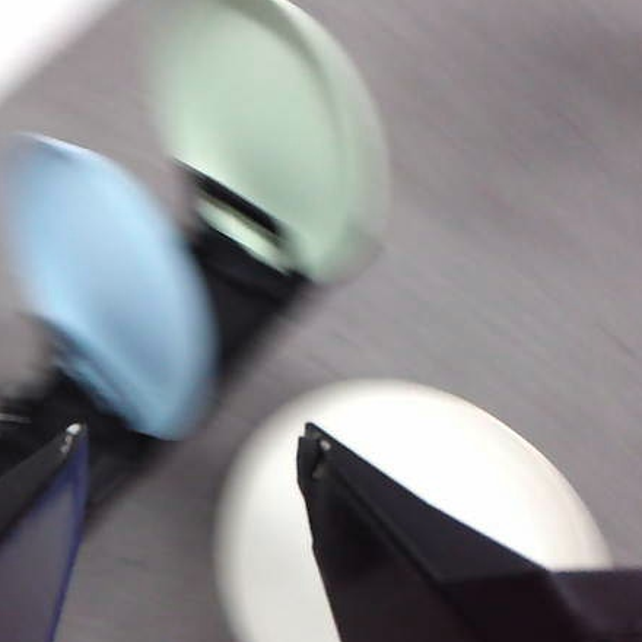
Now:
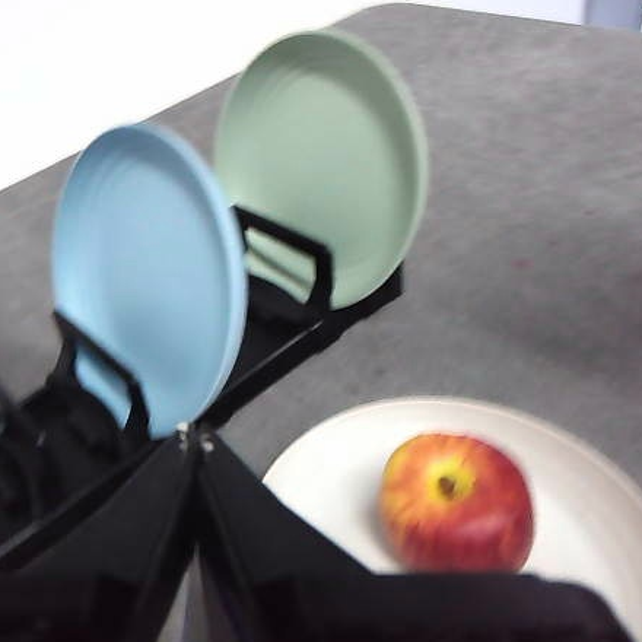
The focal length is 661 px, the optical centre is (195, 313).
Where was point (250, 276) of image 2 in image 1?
[224, 241]
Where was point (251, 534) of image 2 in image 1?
on the gripper
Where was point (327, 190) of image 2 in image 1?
[289, 165]
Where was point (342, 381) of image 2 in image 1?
[312, 353]
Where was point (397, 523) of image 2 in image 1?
hidden
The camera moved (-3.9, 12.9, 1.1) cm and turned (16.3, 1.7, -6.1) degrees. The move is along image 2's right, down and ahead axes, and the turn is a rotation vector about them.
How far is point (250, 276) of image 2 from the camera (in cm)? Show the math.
In image 1: (224, 241)
Lens distortion: small
Corrected for the turn = (224, 241) rotated by (-16.3, -1.7, 6.1) degrees = (202, 433)
Shift in y = 433 - 276 = 157 px
Pixels from centre = 433 - 313 = 120 px
Depth = (focal length * move down - pixels from centre * move ahead) / shift = (661 * 12.9 - 120 * 1.1) / 157 = (8526.9 - 132) / 157 = 8394.9 / 157 = 53.5 cm
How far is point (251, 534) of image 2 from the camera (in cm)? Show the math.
In image 1: it moves with the camera, so can't triangulate
Depth ≈ 8.7 cm
